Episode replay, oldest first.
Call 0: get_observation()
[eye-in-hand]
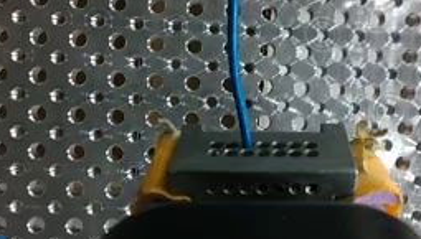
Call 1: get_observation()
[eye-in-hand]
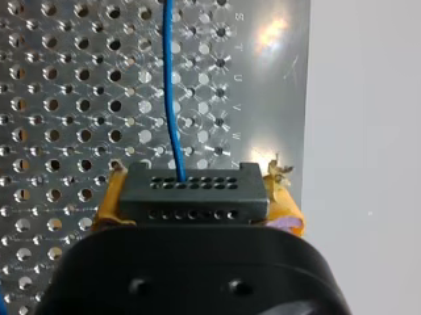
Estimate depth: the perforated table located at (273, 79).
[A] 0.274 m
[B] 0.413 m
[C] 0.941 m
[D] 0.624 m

[A] 0.274 m

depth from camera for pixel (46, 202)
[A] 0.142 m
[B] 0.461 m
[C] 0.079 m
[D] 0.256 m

[D] 0.256 m

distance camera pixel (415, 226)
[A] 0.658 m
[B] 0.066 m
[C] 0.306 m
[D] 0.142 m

[C] 0.306 m

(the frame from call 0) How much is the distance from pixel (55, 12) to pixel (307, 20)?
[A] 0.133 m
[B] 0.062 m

[A] 0.133 m

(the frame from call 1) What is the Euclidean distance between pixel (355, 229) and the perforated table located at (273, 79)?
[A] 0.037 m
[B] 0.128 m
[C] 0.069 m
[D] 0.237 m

[B] 0.128 m

